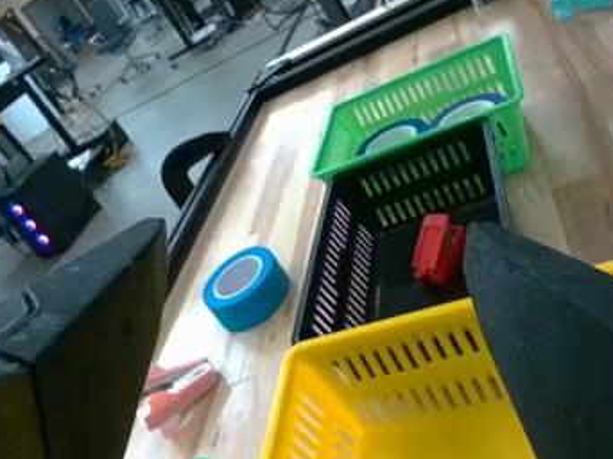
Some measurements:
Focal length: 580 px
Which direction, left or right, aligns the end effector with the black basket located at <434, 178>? right
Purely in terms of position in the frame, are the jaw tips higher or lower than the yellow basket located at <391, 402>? Higher
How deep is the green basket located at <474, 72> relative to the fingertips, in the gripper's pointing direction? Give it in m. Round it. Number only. 0.35
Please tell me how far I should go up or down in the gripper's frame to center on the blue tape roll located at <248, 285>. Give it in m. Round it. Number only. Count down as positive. 0.17
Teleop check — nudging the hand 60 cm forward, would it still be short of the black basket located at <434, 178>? No
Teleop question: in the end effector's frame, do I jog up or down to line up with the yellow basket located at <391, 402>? down
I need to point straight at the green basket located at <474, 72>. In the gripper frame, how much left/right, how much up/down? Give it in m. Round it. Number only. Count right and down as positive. 0.15, 0.04
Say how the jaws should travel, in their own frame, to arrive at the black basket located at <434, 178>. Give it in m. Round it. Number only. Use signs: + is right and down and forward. 0.10, 0.09, 0.26
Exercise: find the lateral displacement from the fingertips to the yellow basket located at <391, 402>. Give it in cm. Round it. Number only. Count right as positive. 5
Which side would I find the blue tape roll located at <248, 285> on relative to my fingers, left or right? left
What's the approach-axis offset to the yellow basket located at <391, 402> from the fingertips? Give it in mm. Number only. 121
